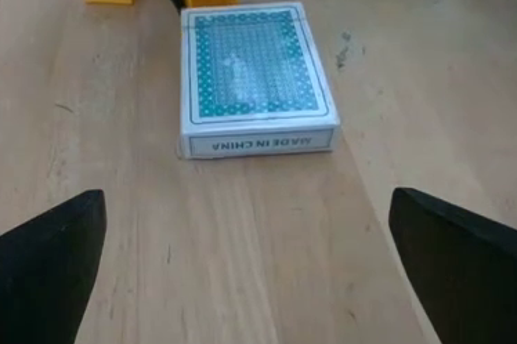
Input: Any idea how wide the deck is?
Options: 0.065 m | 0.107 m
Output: 0.065 m
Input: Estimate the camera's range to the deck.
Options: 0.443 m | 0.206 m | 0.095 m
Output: 0.206 m
